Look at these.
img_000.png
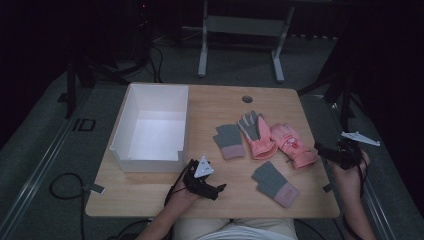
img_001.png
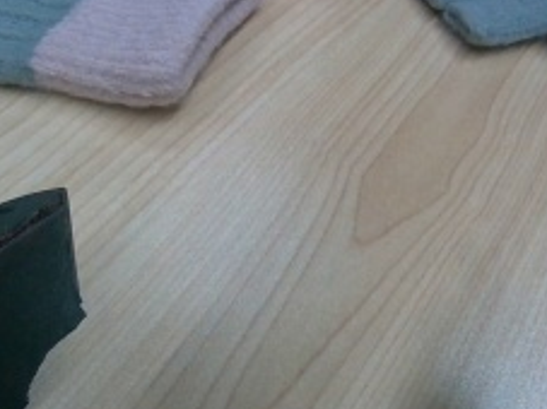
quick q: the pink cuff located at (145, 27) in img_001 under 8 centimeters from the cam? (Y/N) N
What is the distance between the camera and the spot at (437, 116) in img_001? 17.0 centimeters
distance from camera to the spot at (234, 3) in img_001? 18.7 centimeters
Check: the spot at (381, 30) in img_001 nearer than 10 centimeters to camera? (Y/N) N
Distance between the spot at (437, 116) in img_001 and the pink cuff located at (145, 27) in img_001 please 9.8 centimeters
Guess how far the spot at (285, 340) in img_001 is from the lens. 12.2 centimeters
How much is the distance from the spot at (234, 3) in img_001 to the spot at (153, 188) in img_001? 8.0 centimeters
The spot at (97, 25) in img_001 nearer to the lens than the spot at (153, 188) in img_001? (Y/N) N
